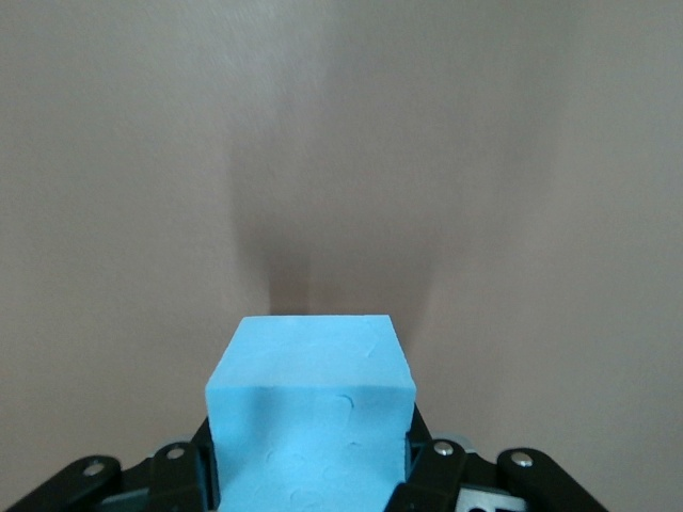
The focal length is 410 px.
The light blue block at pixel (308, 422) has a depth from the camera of 11.7 cm.
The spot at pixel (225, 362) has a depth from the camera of 12.9 cm.
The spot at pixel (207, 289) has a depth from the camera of 19.9 cm.
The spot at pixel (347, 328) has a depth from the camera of 15.5 cm.
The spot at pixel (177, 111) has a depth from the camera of 18.0 cm.
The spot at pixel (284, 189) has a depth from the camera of 19.0 cm.
